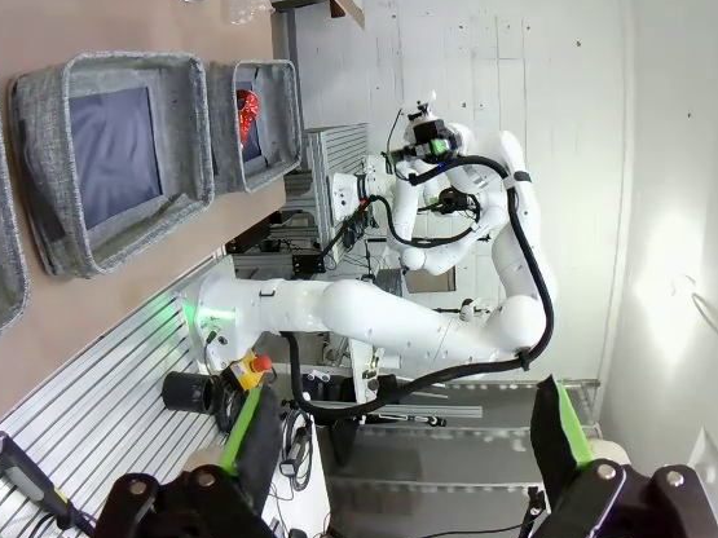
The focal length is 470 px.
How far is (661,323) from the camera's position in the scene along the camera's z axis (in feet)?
8.861

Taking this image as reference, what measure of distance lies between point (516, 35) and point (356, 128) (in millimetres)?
1592

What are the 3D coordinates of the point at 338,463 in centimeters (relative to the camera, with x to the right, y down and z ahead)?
(-17.8, 157.7, 359.1)

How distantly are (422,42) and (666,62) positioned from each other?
182.7 cm

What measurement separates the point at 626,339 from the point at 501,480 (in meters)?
1.517

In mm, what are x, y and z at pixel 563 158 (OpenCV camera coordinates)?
(1590, -870, 3365)

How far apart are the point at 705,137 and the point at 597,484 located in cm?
283.0

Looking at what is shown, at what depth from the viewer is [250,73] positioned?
2.880ft

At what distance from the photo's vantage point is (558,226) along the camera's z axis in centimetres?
355.9

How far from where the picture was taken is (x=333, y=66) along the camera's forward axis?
3.538 metres

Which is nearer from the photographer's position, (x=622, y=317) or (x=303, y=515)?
(x=303, y=515)

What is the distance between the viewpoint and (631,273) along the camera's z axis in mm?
3259

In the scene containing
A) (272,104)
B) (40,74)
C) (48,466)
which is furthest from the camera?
(272,104)

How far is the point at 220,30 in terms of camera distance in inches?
30.15

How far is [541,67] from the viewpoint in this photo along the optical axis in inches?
125.23

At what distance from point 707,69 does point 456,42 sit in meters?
1.903

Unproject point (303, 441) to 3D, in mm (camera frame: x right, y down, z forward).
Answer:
(-164, 498, 1291)

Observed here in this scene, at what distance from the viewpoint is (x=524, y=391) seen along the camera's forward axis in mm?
4166

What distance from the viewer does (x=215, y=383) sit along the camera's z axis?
3.004ft

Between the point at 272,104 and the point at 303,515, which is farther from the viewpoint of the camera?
the point at 303,515

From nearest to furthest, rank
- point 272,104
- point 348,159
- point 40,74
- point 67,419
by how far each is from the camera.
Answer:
point 40,74 < point 67,419 < point 272,104 < point 348,159

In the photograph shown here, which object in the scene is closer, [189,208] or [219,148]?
[189,208]

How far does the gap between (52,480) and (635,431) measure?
365.8cm
